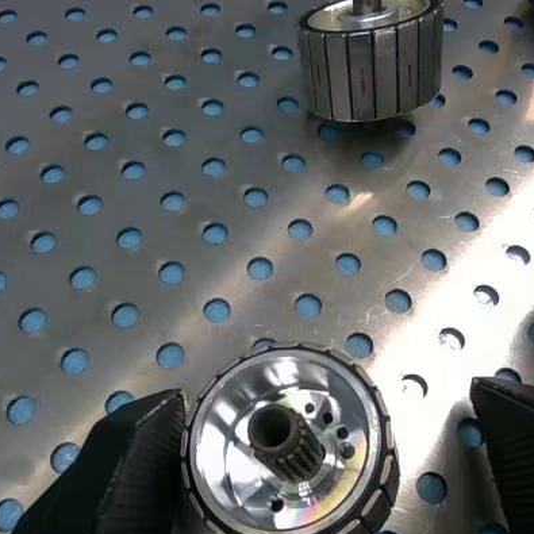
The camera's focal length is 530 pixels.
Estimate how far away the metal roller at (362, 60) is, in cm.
13.8
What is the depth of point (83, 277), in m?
0.13
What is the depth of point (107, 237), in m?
0.13
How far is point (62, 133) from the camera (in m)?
0.15
